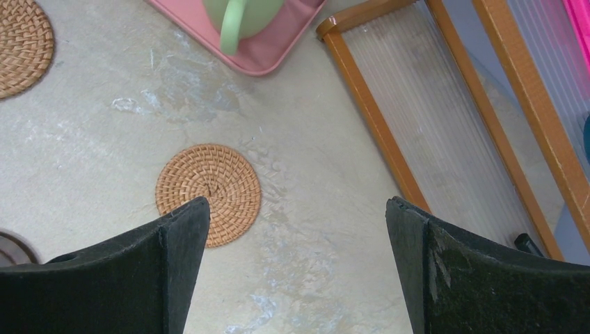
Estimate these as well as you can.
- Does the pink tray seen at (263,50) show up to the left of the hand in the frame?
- Yes
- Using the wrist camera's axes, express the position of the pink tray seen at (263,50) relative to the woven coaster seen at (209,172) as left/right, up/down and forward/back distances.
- Right by 4.8 centimetres, up by 13.1 centimetres, forward by 3.0 centimetres
